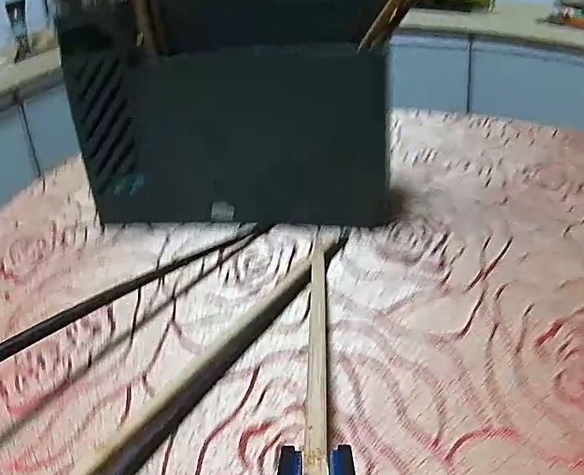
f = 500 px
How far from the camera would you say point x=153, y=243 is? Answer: 32.0 centimeters
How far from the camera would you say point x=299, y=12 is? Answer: 29.4 centimeters
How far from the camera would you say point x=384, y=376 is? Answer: 19.7 centimeters
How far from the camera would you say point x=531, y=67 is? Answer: 97.8 centimeters
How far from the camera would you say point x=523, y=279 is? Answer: 25.4 centimeters
